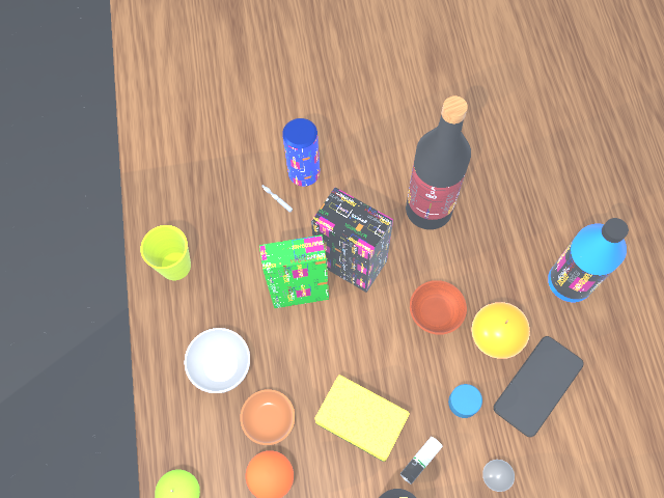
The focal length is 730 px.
Along the camera's viewing axis, the bowl at column 267, row 417 is 106.8 centimeters out.
The distance from the bowl at column 267, row 417 to the battery at column 421, row 460 is 23.0 centimeters.
The ball at column 269, row 475 has a depth from the camera of 97.8 centimeters.
Looking through the camera, the can at column 302, row 151 is about 110.3 centimeters away.
The battery at column 421, row 460 appears at a camera distance of 102.7 centimeters.
Pixel column 106, row 307 appears at a camera distance of 198.8 centimeters.
